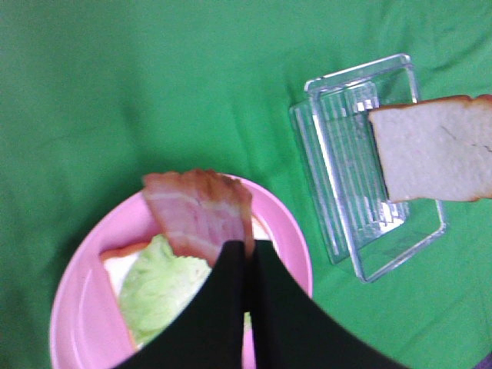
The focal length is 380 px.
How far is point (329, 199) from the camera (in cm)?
39.2
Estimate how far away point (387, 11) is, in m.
0.44
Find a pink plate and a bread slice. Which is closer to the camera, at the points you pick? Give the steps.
Pink plate: at (89, 338), depth ~ 27.8 cm
Bread slice: at (433, 142), depth ~ 37.1 cm
Comparison: 27.8 < 37.1
Closer to the camera: pink plate
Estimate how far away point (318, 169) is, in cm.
38.7
